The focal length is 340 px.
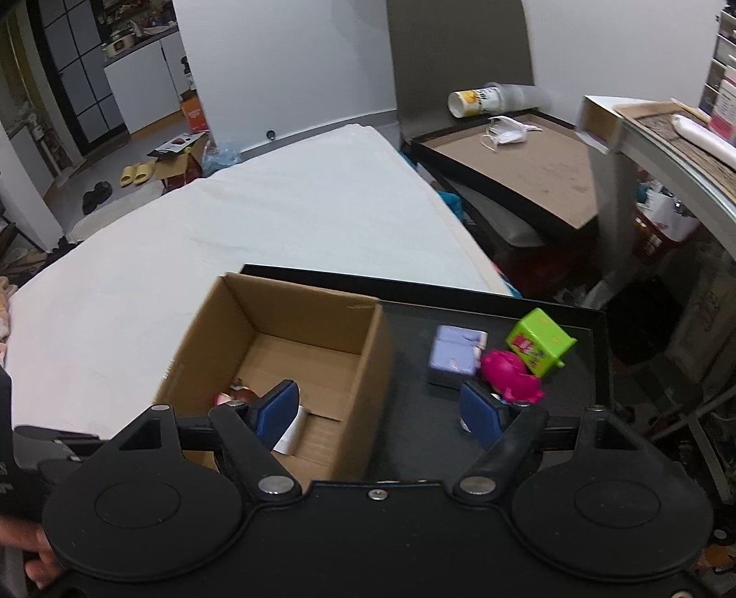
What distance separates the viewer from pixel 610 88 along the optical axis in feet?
1.680

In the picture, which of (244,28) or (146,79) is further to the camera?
(146,79)

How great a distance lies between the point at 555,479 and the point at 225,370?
316mm

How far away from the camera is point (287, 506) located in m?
0.051

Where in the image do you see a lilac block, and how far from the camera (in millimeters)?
[453, 354], 287 millimeters

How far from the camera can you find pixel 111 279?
17.82 inches

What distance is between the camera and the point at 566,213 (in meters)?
0.466

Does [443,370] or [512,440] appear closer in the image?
[512,440]

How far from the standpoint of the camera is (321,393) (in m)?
0.310

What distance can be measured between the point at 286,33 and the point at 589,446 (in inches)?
63.15

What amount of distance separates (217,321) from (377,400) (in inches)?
6.32

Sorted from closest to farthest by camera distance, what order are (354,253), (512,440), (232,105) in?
1. (512,440)
2. (354,253)
3. (232,105)

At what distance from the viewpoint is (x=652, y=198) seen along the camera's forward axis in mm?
407

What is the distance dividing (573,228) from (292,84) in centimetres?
140.6

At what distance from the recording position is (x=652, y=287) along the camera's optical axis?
569 mm

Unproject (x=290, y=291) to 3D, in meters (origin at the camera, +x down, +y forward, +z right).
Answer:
(-0.010, 0.284, -0.074)

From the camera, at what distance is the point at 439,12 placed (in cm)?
54.7

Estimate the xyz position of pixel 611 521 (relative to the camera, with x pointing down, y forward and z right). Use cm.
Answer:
(3.6, 3.9, 3.9)
